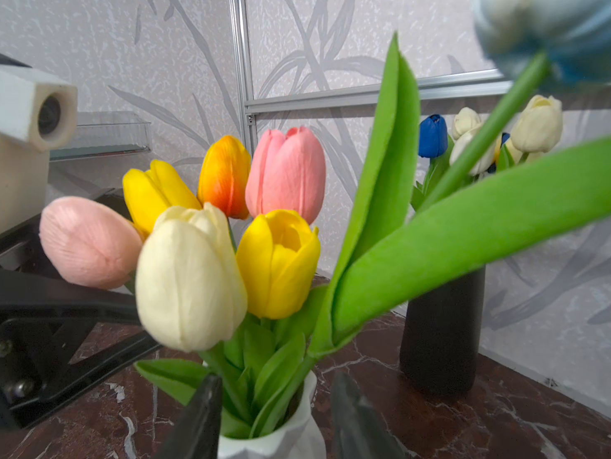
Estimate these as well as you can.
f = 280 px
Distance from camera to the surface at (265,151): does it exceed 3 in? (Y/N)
Y

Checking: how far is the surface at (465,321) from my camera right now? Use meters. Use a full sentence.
The surface at (465,321) lies at roughly 0.380 m from the camera.

